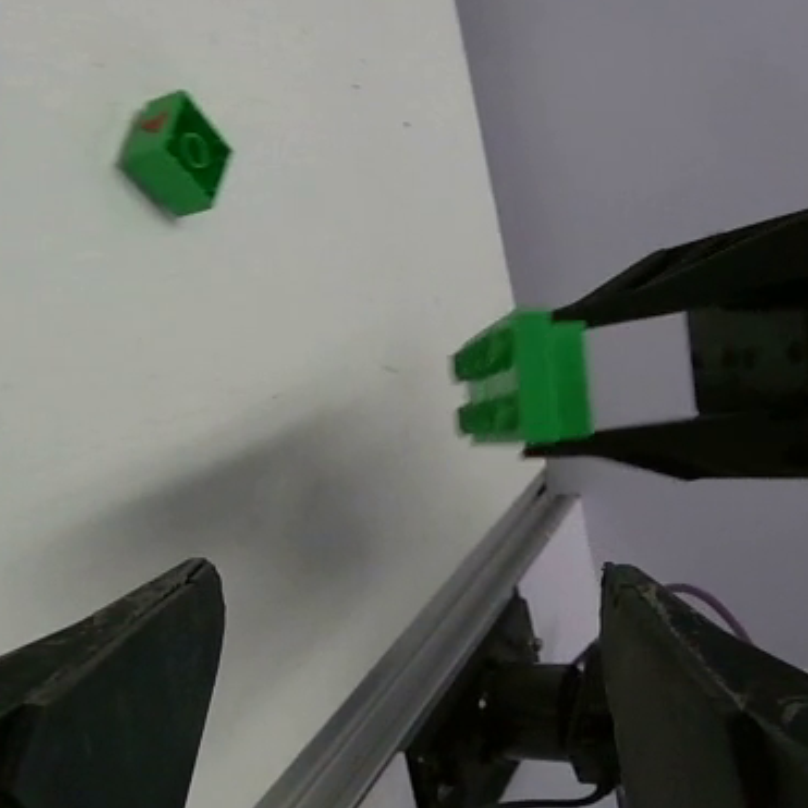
side-to-side offset of the lime green brick @ x=177, y=155 from fingertips
(a) 9.5 cm left (b) 9.5 cm right
Answer: (a)
What distance separates the lime green brick @ x=177, y=155 from the camera?
(a) 136.7 cm (b) 84.4 cm (c) 32.2 cm (d) 52.1 cm
Answer: (c)
